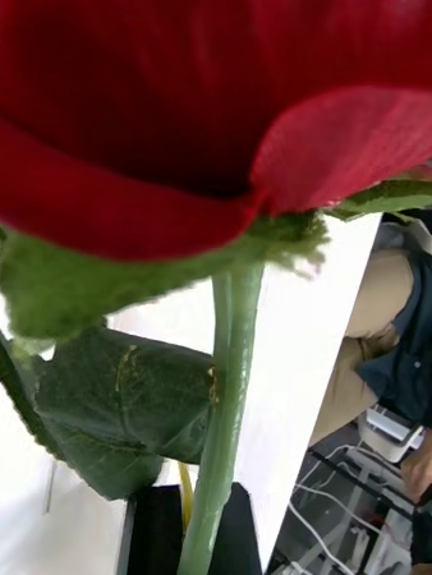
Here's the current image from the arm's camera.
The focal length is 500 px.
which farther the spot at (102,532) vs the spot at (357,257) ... The spot at (102,532).
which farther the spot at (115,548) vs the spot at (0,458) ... The spot at (115,548).
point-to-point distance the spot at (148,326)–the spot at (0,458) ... 8.7 centimeters.
